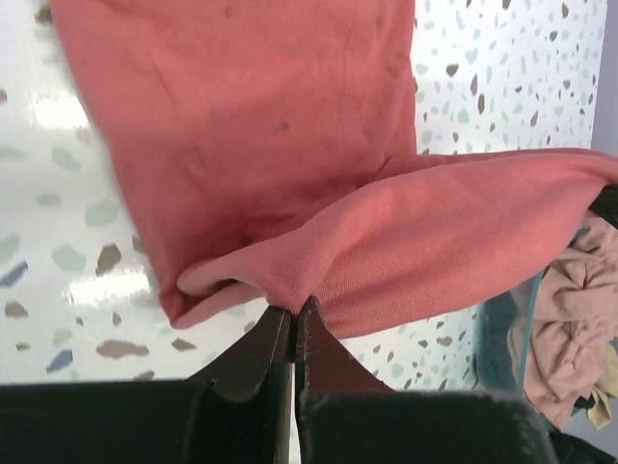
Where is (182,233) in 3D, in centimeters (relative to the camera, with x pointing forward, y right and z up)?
(24.9, -8.0, -0.1)

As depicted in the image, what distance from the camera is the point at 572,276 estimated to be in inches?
18.01

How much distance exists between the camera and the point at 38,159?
21.1 cm

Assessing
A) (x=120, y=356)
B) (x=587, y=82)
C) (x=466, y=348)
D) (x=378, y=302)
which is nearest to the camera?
(x=378, y=302)

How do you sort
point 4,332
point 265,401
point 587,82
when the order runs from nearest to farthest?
point 265,401, point 4,332, point 587,82

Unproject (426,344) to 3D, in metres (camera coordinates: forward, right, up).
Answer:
(0.430, 0.131, -0.126)

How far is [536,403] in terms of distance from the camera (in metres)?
0.475

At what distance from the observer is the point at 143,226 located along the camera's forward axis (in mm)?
239

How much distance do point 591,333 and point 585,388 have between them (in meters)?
0.075

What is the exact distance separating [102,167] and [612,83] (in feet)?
2.259

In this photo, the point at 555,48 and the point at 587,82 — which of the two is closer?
the point at 555,48

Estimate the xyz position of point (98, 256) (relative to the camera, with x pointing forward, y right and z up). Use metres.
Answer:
(0.235, -0.126, -0.015)

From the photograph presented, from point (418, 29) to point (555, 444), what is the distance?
0.471 m

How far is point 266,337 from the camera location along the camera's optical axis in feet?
0.321

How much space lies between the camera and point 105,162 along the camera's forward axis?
0.229m

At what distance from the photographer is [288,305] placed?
125mm

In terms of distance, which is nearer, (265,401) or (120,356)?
(265,401)

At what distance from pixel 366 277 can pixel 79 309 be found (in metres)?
0.180

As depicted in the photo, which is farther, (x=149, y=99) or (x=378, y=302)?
(x=149, y=99)

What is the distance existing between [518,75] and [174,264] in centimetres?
43.2

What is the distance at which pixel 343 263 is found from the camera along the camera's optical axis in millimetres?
153

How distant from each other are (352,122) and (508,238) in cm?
17.7

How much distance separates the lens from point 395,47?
12.79 inches
